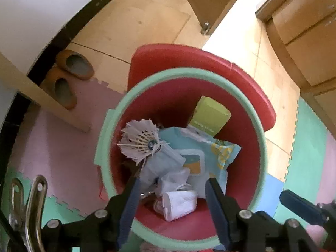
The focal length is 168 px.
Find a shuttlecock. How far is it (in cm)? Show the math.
Position in the image: (139, 141)
Opposite edges: (129, 122), (148, 155)
Size in pixels = sqrt((148 - 129)**2 + (155 - 122)**2) = 38 px
Actual size ~ 5.7 cm
Depth = focal length * actual size / size in pixels = 168 * 5.7 / 38 = 25.2 cm
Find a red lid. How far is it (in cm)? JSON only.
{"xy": [197, 56], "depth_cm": 22.5}
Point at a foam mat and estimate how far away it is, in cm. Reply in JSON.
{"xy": [68, 148], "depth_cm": 60.1}
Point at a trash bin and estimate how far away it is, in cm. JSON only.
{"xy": [258, 127], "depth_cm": 24.2}
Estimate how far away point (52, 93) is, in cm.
55.2
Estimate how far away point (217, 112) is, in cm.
25.4
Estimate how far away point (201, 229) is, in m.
0.220
